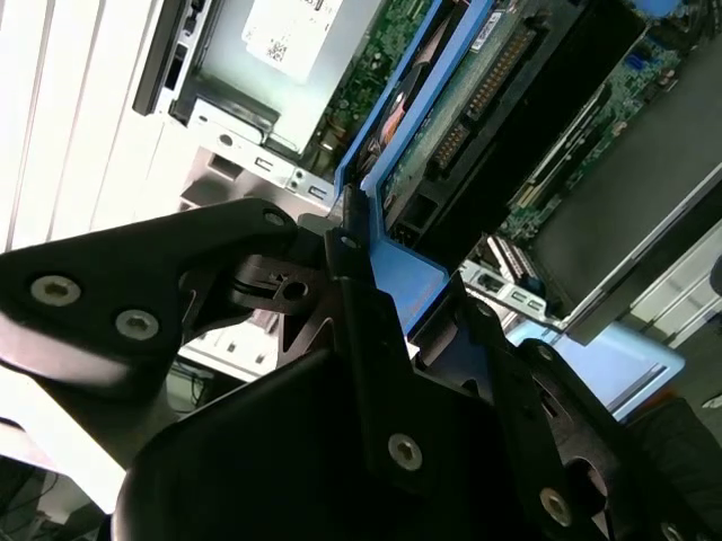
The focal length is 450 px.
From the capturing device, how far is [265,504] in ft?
0.189

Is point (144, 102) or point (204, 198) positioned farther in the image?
point (204, 198)

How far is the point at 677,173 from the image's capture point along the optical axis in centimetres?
31.6

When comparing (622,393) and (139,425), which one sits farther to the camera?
(622,393)

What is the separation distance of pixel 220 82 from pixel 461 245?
19.8 centimetres

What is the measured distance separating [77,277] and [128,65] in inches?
16.57

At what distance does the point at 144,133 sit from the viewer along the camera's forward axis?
44.0cm

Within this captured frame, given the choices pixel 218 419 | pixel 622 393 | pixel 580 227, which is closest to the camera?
pixel 218 419

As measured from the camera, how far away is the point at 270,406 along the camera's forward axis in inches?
2.78

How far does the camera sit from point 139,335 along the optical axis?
6.9cm

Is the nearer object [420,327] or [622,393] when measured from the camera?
[420,327]

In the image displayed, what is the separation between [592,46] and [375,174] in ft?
0.267

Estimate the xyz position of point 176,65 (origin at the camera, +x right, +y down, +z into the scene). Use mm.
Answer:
(-105, -116, 255)

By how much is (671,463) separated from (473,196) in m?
1.181

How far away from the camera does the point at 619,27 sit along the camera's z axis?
0.114 meters

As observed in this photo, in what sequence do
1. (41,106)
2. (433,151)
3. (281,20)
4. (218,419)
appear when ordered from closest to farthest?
(218,419), (433,151), (281,20), (41,106)

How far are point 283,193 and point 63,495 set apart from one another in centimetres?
211.8

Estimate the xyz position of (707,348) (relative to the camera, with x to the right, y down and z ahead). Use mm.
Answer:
(1287, 303, 1632)

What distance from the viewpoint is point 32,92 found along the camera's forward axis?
42.3 cm

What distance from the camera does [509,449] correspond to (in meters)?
0.078

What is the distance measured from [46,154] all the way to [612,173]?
1.808ft

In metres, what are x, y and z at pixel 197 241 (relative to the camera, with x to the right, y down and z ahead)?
(-0.033, -0.005, 0.092)

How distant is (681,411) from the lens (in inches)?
42.62
